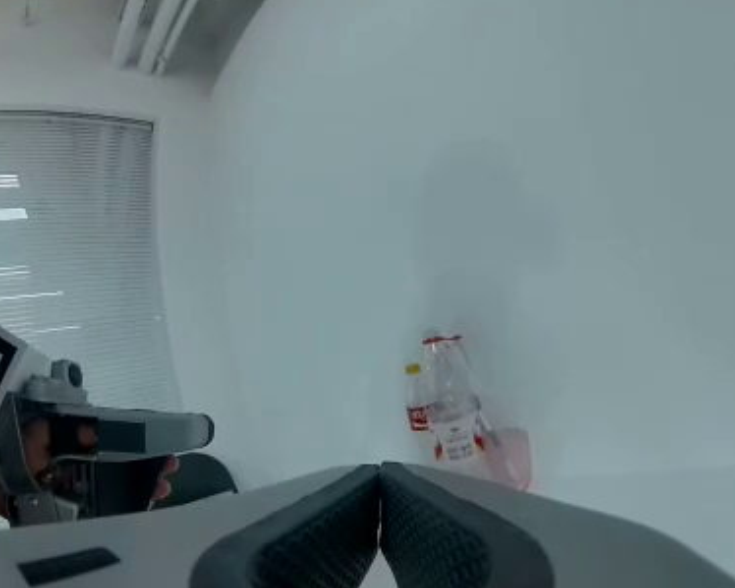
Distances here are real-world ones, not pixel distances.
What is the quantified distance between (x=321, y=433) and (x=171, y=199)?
127.0cm

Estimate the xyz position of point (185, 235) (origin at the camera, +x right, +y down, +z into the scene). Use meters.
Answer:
(-0.849, -0.285, 1.275)

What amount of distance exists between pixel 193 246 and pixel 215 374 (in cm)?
59.5

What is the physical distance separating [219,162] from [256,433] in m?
1.19

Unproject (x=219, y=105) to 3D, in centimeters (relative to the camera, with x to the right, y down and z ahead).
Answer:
(-75.2, -96.2, 130.5)

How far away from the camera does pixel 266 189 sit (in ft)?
3.07

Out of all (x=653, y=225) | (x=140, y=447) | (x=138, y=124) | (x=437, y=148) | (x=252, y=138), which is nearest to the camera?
(x=140, y=447)

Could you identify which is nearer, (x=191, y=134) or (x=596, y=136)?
(x=596, y=136)

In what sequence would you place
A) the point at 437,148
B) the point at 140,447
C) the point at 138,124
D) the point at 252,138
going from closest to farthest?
1. the point at 140,447
2. the point at 437,148
3. the point at 252,138
4. the point at 138,124

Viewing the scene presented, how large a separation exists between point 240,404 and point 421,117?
1.21 m

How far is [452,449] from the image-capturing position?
1.449 feet

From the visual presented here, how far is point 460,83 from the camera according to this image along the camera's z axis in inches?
18.57

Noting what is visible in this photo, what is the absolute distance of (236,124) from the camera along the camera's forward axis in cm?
113.1

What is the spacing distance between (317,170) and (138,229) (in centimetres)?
98.9

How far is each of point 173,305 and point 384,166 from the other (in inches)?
42.66

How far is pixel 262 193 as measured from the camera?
0.95m

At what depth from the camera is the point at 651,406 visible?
295 millimetres

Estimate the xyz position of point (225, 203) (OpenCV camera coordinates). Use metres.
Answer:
(-0.601, -0.387, 1.180)

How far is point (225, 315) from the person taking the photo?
1216 millimetres

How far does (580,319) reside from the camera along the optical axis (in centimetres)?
36.9

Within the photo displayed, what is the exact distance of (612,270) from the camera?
336 millimetres

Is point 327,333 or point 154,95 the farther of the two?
point 154,95
